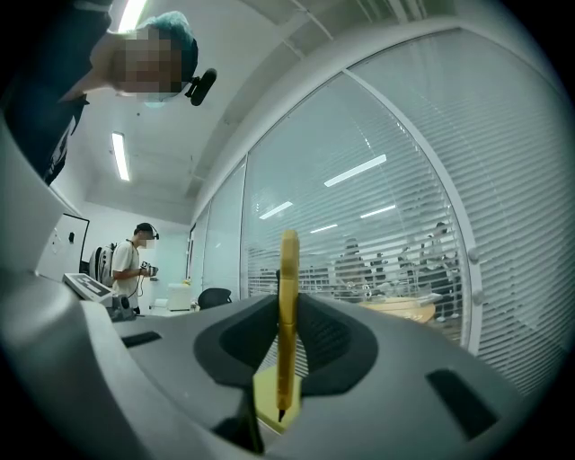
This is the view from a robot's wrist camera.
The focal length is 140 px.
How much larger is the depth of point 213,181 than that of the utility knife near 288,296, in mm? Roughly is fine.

1905 millimeters.

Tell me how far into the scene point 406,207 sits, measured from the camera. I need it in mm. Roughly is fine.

316 millimeters.

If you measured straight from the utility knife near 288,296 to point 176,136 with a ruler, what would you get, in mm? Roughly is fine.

2988 millimeters.

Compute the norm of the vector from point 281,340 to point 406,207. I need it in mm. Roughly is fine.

438 millimeters.

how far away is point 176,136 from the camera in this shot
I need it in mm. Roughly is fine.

1682 millimeters.

